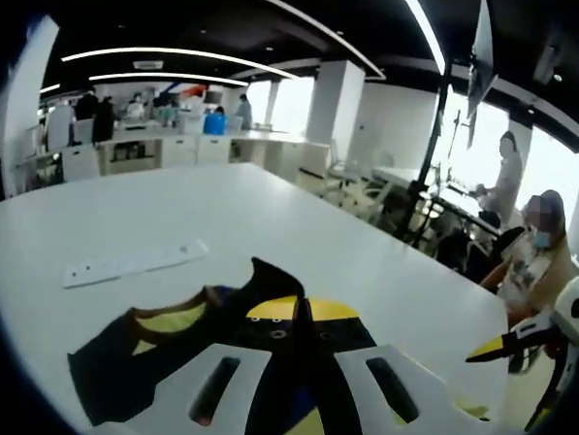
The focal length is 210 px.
The camera sees the white power strip near (132,261) at a depth of 0.266 m.
Point (261,75) sits 5.074 m from the camera.
Comparing how far point (344,280) and the table near (273,210) are from the camera, the farther is the table near (273,210).
In this image, the depth of point (232,172) is roughly 0.809 m.
The depth of point (150,306) is 0.210 m.
The distance between the lens and point (231,77) is 5.162 m.
